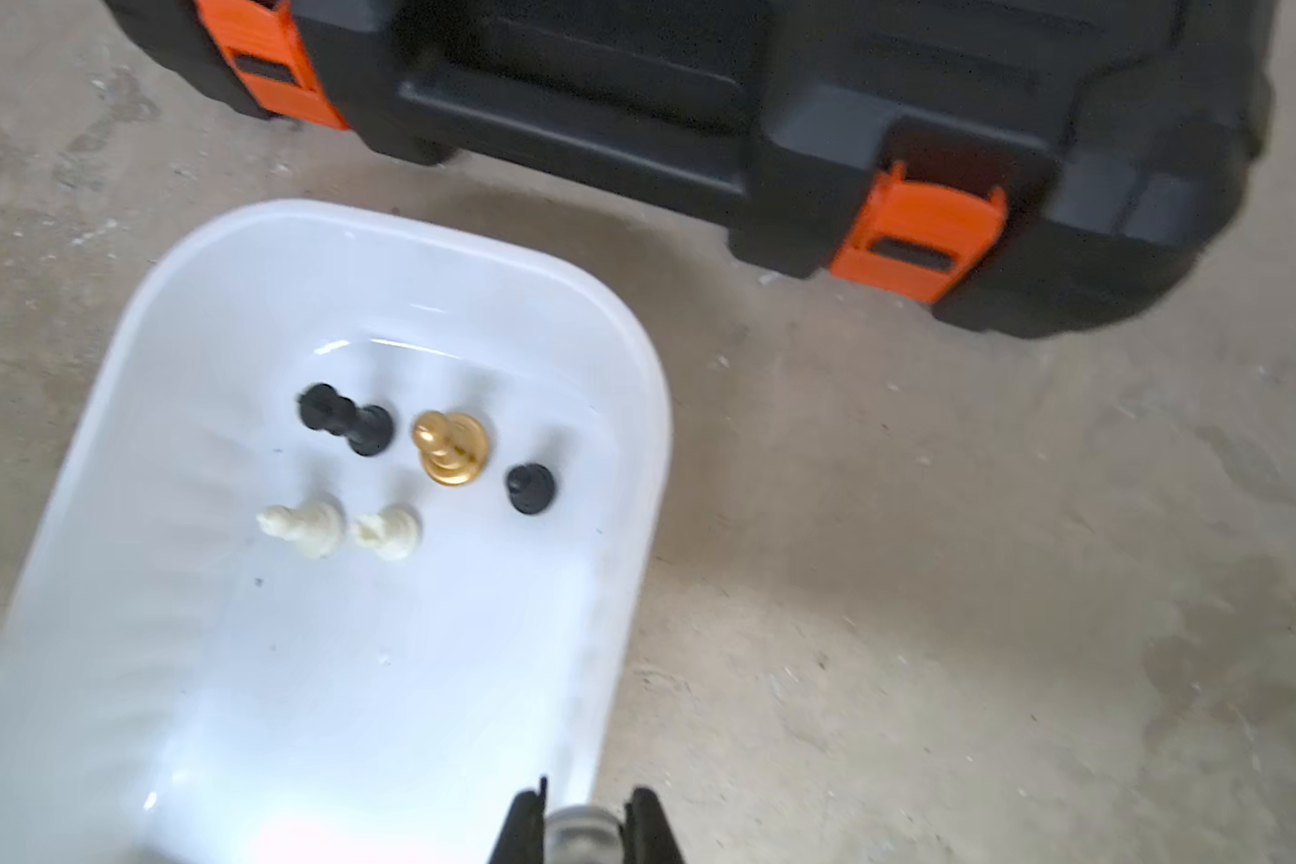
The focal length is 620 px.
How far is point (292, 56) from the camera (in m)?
0.21
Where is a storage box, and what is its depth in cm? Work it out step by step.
Location: (83, 592)
Edges: (22, 569), (596, 778)
Apparent size = √((596 - 22)² + (778 - 569)²) = 611 px
Real size ≈ 16.5 cm
Distance = focal length · real size / apparent size = 620 · 16.5 / 611 = 16.7 cm
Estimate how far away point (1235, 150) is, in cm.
15.5
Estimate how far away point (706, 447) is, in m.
0.23
